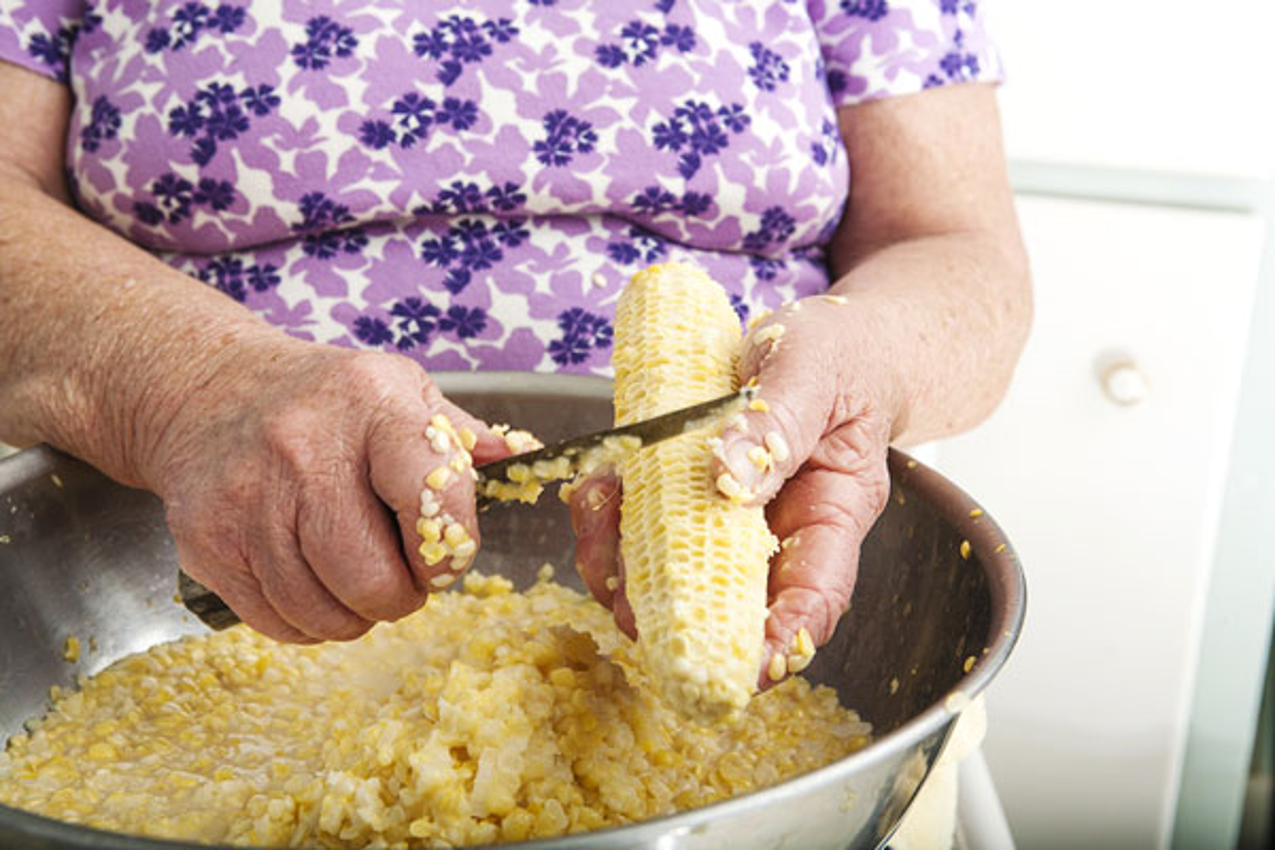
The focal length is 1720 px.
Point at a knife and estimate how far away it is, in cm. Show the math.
Pixel: (525, 477)
Edge pixels: (185, 604), (755, 387)
Span in pixels = sqrt((755 - 185)**2 + (604 - 387)**2) = 610 px
Actual span ~ 20.6 cm
Depth = focal length * actual span / span in pixels = 1720 * 20.6 / 610 = 58.1 cm
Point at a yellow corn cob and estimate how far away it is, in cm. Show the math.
Pixel: (685, 498)
Edge pixels: (664, 268), (706, 719)
Span in pixels = sqrt((706 - 664)**2 + (719 - 268)**2) = 453 px
Actual span ~ 15.1 cm
Depth = focal length * actual span / span in pixels = 1720 * 15.1 / 453 = 57.3 cm
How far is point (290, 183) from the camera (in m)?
0.789
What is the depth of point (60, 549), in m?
0.706
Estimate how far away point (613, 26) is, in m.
0.813
